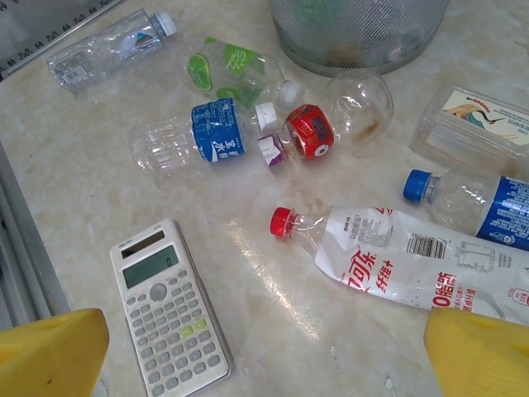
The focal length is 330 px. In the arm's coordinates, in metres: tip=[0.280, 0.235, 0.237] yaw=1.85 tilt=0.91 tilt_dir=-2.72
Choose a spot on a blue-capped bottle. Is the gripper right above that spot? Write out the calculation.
Blue-capped bottle: pixel (483, 206)
Where the gripper would land: (309, 347)
Offset right in the image ≈ 0.154 m
Offset up in the image ≈ 0.103 m
Image right, in the arm's axes = (cos(yaw), sin(yaw)) = (cos(1.85), sin(1.85)) = (-0.276, 0.961)
Image up, in the arm's axes = (-sin(yaw), cos(yaw)) = (-0.961, -0.276)
Move = offset right · image right + offset up · image up = 0.154 · (-0.276, 0.961) + 0.103 · (-0.961, -0.276) = (-0.141, 0.120) m
Goal = tip + move = (0.280, 0.235) + (-0.141, 0.120) = (0.139, 0.355) m
Distance to move = √((-0.141)² + 0.120²) = 0.185 m
Lined up (within 0.02 m)? 0.185 ≥ 0.02, so no
